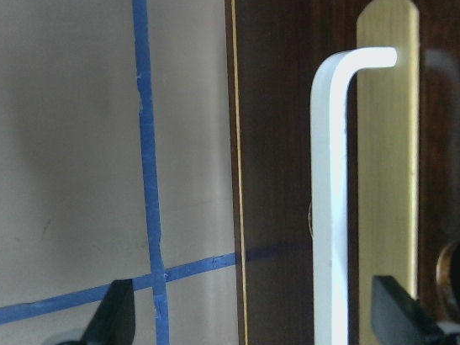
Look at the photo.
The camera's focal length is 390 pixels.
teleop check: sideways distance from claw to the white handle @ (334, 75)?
right: 1.1 inches
